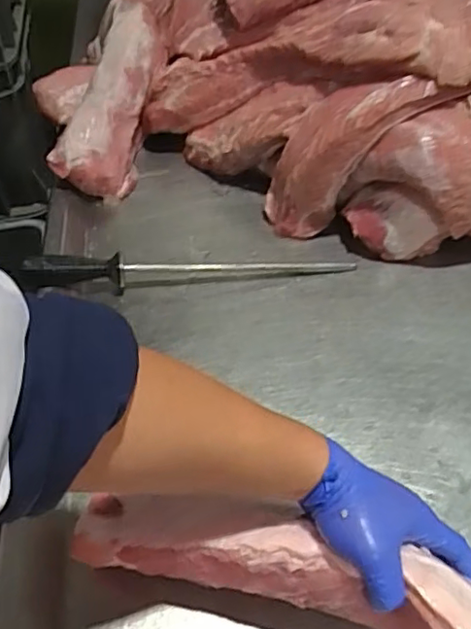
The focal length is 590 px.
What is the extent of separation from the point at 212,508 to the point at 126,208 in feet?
1.724

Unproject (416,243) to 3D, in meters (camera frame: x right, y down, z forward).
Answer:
(0.237, -0.093, 0.764)

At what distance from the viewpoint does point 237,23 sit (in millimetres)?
913

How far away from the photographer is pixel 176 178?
911 mm

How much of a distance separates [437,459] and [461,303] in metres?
0.227

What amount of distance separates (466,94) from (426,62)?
6.6 cm

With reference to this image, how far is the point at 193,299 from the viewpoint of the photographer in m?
0.747

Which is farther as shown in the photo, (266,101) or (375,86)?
(266,101)

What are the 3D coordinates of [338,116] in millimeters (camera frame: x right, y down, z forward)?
(129, -249, 725)

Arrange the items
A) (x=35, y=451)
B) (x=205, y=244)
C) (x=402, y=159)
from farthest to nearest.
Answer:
(x=205, y=244), (x=402, y=159), (x=35, y=451)

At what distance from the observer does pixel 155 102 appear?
35.36 inches

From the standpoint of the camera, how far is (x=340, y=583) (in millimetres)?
421

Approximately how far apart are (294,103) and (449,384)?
437 millimetres

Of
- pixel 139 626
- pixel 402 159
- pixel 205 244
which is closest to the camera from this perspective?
pixel 139 626

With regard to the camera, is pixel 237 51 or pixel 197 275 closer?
pixel 197 275

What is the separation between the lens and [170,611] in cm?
50.5

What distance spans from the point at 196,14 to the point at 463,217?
1.869ft

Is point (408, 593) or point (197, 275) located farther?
point (197, 275)

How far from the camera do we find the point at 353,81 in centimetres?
76.0

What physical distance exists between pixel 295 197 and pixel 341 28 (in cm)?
23.3

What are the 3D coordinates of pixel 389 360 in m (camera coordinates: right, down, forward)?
(0.176, 0.051, 0.674)

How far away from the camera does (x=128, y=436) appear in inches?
13.43

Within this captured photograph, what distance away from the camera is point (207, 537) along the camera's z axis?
17.74 inches
